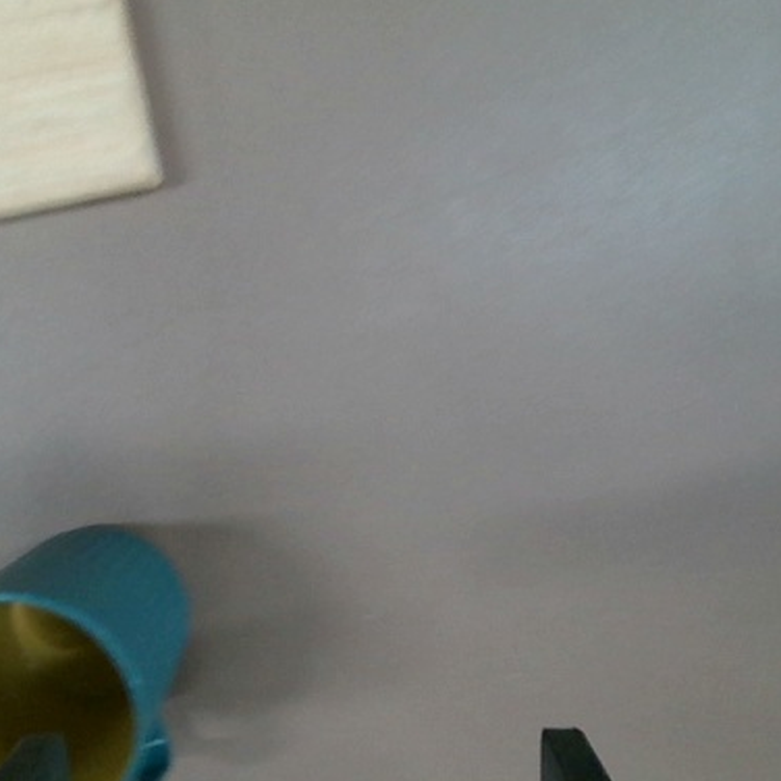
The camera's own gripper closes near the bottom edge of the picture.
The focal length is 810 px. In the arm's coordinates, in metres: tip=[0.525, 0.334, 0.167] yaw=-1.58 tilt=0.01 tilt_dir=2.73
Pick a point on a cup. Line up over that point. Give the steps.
Cup: pixel (42, 684)
Going straight down, the gripper lands at: (330, 544)
Offset right in the image ≈ -0.116 m
Offset up in the image ≈ -0.052 m
Image right, in the arm's axes = (cos(yaw), sin(yaw)) = (cos(-1.58), sin(-1.58)) = (-0.009, -1.000)
Image up, in the arm's axes = (-sin(yaw), cos(yaw)) = (1.000, -0.009)
Move = offset right · image right + offset up · image up = -0.116 · (-0.009, -1.000) + (-0.052) · (1.000, -0.009) = (-0.051, 0.116) m
Goal = tip + move = (0.525, 0.334) + (-0.051, 0.116) = (0.474, 0.450) m
Distance to move = √((-0.051)² + 0.116²) = 0.127 m
Already lined up (within 0.02 m)? 0.127 ≥ 0.02, so no
